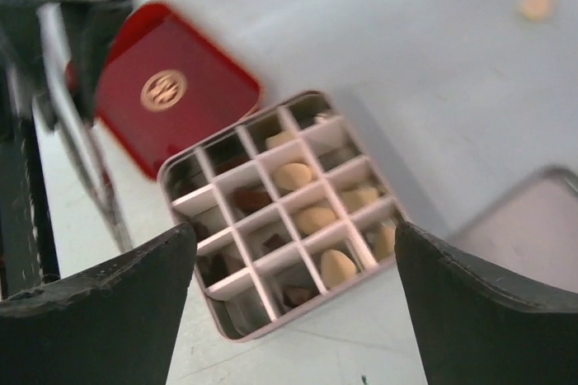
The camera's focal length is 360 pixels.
> Is a small leftward camera yaw a good way to centre the tin lid?
yes
> Relative to the tin lid, is steering to the left a move away from or toward it?
toward
